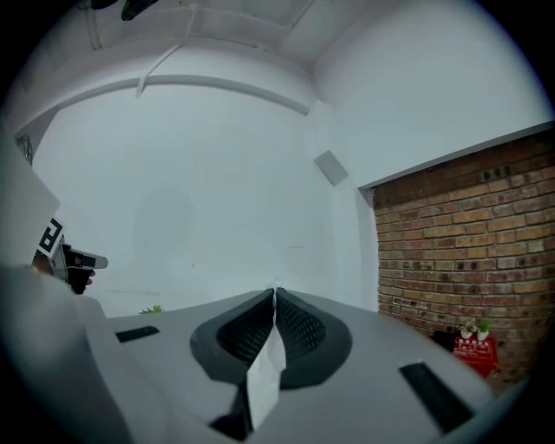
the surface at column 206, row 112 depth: 52.8 centimeters.
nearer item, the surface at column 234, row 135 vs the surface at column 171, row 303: The surface at column 171, row 303.
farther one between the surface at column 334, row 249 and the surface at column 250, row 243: The surface at column 334, row 249.
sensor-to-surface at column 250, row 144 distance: 61.9 centimeters.
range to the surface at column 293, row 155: 73.2 centimeters.
